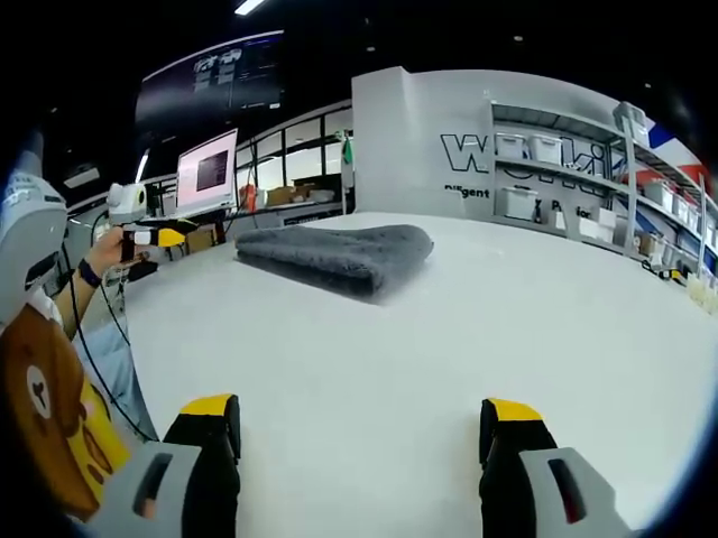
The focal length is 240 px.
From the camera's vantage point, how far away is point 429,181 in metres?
2.385

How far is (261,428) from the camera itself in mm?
111

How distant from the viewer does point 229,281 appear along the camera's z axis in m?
0.340

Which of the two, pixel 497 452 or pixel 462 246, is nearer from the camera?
pixel 497 452

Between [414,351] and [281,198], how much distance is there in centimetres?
305.7

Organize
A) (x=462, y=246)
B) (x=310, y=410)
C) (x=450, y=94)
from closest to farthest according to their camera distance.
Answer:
1. (x=310, y=410)
2. (x=462, y=246)
3. (x=450, y=94)

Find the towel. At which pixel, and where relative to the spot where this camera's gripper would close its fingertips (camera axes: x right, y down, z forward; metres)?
[337, 251], offset (-0.045, -0.104, 0.196)

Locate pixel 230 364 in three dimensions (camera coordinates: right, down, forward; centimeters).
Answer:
(-10.5, 6.3, 16.3)

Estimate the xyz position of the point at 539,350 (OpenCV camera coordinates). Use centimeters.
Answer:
(15.3, 5.4, 15.6)

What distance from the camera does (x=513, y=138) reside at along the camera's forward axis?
4.842 ft

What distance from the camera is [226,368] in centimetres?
15.9

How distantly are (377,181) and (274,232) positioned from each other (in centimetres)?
255.1

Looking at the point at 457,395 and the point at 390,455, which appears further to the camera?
the point at 457,395

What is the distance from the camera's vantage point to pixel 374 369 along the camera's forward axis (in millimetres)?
161

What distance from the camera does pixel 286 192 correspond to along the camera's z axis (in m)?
2.806

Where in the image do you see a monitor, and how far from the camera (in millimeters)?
(206, 170), 606 millimeters

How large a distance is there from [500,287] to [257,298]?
0.320 m

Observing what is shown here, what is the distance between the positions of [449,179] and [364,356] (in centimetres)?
260.6

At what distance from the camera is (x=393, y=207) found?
2705mm
